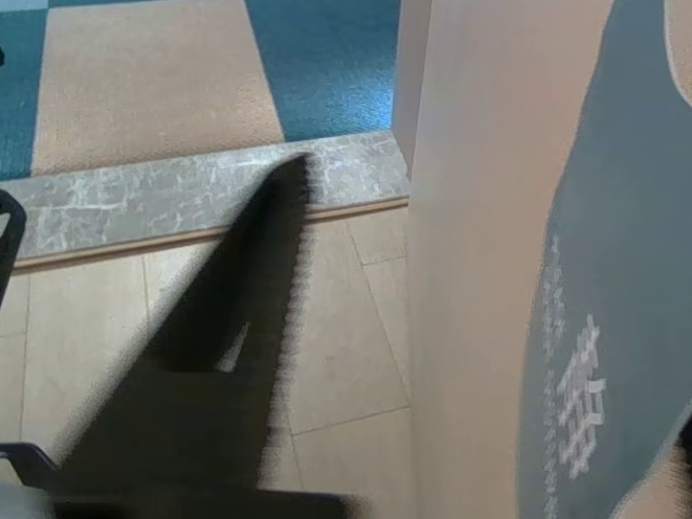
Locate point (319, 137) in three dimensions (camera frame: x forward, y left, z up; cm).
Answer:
(157.1, 5.9, 28.5)

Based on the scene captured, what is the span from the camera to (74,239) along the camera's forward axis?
134.9cm

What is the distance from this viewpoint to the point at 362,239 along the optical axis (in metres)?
1.366

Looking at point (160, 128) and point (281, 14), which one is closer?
point (160, 128)

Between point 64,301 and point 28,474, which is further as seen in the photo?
point 64,301

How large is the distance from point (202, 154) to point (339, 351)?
586 mm

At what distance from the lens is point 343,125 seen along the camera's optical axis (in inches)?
62.92

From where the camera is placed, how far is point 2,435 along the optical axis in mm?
1112

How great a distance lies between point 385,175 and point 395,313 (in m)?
0.355

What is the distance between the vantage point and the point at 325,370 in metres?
1.176

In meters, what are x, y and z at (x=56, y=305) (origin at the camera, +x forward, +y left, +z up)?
(1.271, 0.519, -0.080)

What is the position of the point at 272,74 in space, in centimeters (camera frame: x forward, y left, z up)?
(173.4, 18.7, 47.7)

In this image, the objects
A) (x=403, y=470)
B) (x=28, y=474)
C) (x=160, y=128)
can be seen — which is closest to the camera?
(x=28, y=474)

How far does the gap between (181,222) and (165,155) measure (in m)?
0.227

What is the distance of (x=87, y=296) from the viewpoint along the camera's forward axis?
1280mm

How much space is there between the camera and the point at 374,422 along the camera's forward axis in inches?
43.75

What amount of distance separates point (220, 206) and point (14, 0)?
1098 mm

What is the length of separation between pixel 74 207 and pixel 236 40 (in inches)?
27.60

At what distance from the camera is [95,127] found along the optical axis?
159.2 cm

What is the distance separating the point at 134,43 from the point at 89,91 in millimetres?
229

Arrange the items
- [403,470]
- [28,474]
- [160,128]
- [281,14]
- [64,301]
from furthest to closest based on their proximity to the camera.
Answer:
[281,14] > [160,128] > [64,301] > [403,470] > [28,474]

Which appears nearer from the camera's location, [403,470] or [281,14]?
[403,470]

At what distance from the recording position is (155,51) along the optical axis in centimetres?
180.0
